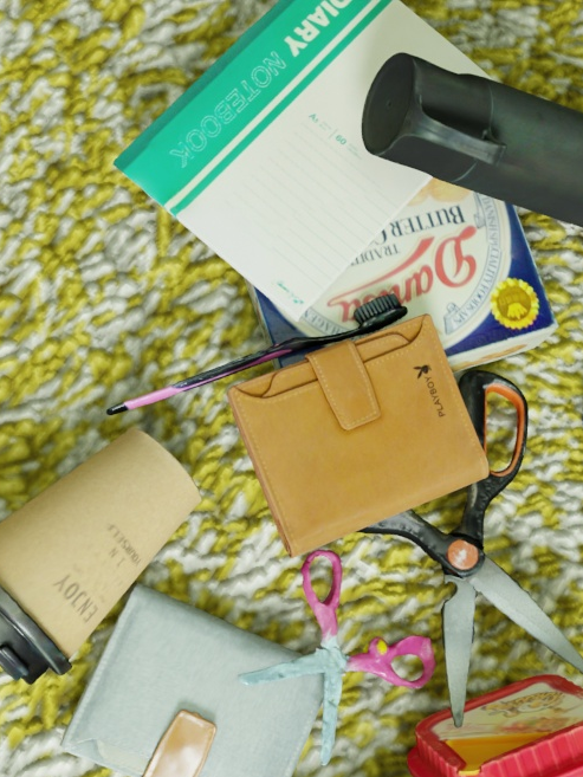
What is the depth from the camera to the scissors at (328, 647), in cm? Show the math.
Edge pixels: (306, 555), (429, 680)
Real span parallel to the image plane ~ 10.4 cm
Apparent span = sqrt((429 - 306)**2 + (680 - 555)**2) = 175 px
Focal length ~ 1090 px
Distance from the camera = focal length * real span / apparent span = 1090 * 10.4 / 175 = 64.8 cm
